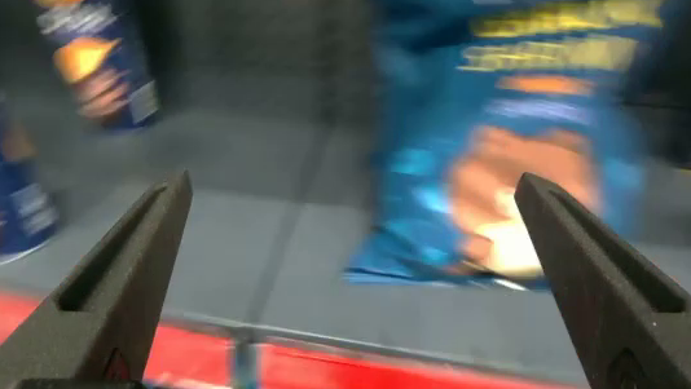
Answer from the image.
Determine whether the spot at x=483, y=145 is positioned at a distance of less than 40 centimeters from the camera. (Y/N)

Y

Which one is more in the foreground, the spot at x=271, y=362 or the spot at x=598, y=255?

The spot at x=598, y=255, I think.

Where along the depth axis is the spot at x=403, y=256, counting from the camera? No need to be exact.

The depth is 30 centimeters.

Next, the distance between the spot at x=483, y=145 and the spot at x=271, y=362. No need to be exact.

Roughly 19 centimeters.

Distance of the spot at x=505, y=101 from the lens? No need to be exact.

26 centimeters from the camera.

